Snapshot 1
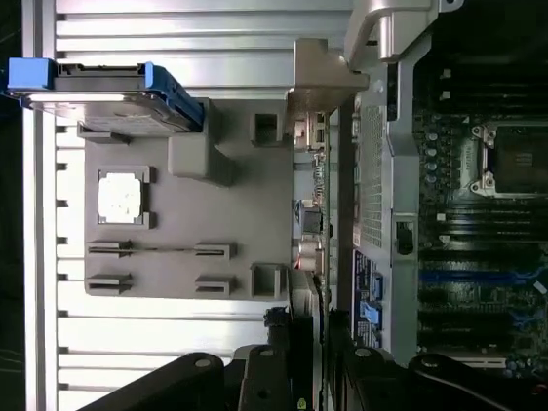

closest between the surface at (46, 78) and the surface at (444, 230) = surface at (46, 78)
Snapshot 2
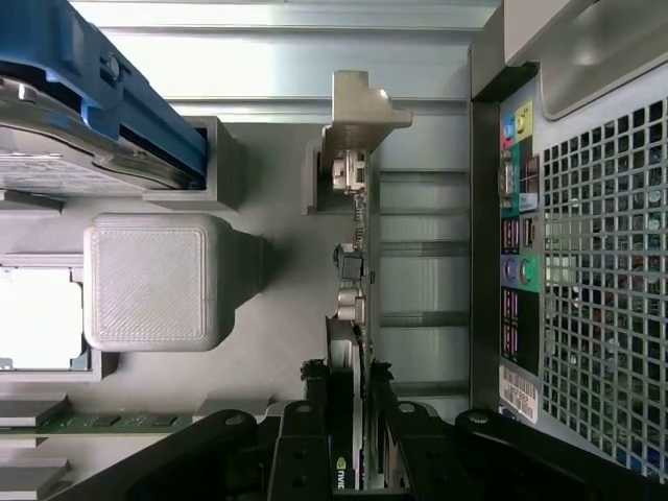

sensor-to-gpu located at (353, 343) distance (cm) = 14.5
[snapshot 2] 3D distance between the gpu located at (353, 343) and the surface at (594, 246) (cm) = 9.1
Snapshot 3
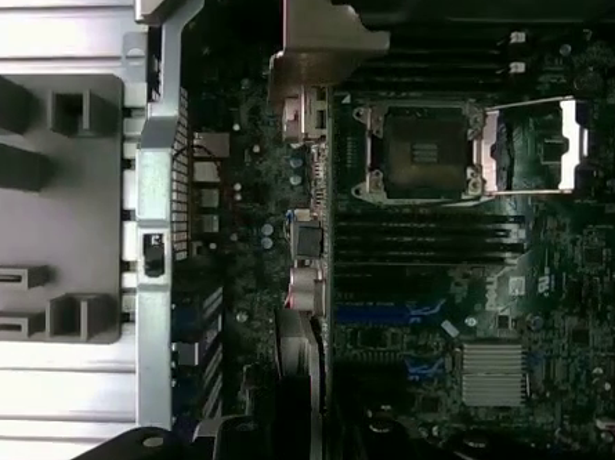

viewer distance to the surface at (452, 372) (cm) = 40.2
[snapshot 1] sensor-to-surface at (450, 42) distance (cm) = 33.0
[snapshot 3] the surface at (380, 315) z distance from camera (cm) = 39.9
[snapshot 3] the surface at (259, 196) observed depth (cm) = 39.7
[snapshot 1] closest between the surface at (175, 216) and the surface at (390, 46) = surface at (390, 46)
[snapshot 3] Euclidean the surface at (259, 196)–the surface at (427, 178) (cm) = 12.2
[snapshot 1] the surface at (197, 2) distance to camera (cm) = 41.0
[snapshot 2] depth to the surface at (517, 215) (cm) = 19.6
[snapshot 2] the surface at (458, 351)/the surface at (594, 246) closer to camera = surface at (594, 246)
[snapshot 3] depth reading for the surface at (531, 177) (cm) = 40.0
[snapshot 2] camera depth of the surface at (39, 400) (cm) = 21.6
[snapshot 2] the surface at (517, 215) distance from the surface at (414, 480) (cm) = 15.4
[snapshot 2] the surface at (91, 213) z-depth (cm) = 21.2
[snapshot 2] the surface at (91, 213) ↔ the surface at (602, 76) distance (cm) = 23.6
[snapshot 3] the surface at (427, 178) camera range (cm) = 39.7
